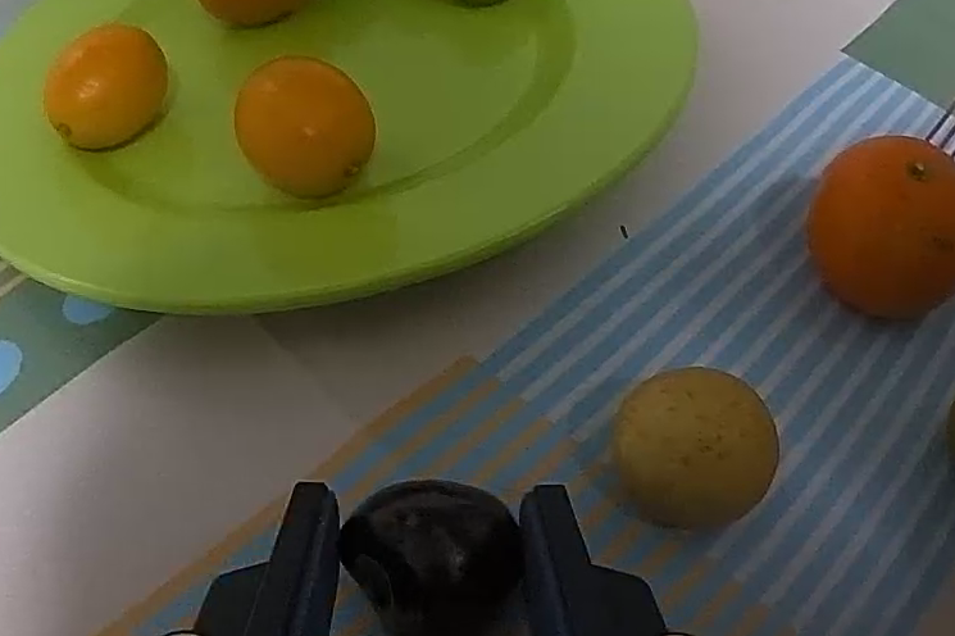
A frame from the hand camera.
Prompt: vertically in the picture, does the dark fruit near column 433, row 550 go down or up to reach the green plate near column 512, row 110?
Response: Up

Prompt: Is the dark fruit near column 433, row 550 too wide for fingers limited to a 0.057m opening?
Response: No

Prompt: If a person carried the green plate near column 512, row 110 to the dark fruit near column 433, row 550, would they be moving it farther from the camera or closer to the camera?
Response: Closer

